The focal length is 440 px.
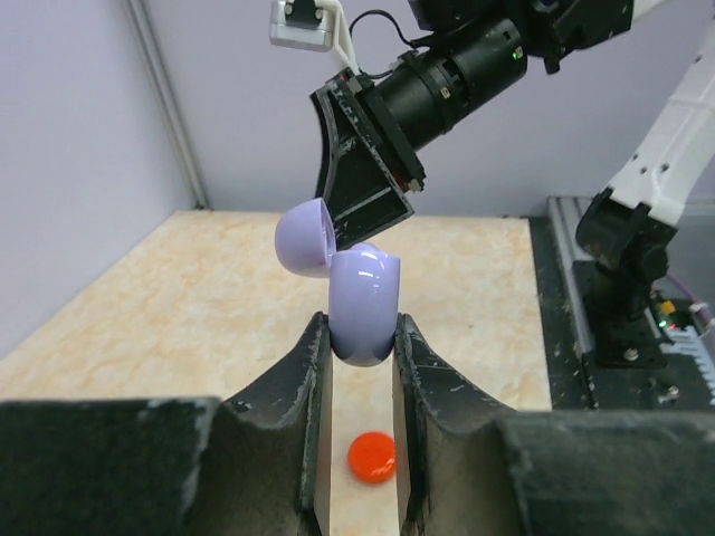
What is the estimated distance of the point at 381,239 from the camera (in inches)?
29.43

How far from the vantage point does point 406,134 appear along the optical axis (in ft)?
0.998

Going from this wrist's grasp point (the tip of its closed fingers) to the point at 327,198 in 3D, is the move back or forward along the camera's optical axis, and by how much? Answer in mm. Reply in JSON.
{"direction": "forward", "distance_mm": 154}

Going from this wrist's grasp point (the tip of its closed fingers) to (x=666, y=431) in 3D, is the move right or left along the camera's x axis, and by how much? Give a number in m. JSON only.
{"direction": "right", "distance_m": 0.022}

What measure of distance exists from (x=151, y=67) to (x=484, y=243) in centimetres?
68.9

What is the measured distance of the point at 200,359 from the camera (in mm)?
553

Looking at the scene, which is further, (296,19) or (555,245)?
(555,245)

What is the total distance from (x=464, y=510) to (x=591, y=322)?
0.537 metres

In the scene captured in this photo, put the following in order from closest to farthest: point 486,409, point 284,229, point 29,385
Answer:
point 486,409
point 284,229
point 29,385

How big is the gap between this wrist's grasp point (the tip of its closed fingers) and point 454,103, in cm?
21.3

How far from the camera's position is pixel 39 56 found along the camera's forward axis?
618mm

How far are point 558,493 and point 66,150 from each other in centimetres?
82.0

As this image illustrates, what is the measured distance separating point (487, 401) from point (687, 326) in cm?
56.7

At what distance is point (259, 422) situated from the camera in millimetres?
62

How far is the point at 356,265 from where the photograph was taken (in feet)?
0.389

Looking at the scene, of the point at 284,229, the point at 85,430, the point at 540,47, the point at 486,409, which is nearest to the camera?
the point at 85,430

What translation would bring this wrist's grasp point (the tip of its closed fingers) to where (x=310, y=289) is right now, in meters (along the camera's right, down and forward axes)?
(-0.080, 0.012, 0.499)

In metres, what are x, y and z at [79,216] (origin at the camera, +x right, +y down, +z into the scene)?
(-0.459, -0.085, 0.700)

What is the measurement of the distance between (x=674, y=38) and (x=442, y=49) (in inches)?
21.67

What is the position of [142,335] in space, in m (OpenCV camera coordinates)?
(-0.306, 0.093, 0.602)

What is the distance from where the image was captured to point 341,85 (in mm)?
270

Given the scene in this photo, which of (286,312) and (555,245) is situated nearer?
(286,312)

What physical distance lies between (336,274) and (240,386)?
433 millimetres

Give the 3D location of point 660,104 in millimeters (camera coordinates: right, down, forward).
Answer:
(468, -258, 678)

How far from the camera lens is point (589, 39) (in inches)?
11.56

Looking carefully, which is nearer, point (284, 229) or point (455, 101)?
point (284, 229)

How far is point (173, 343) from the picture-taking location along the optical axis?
58.2cm
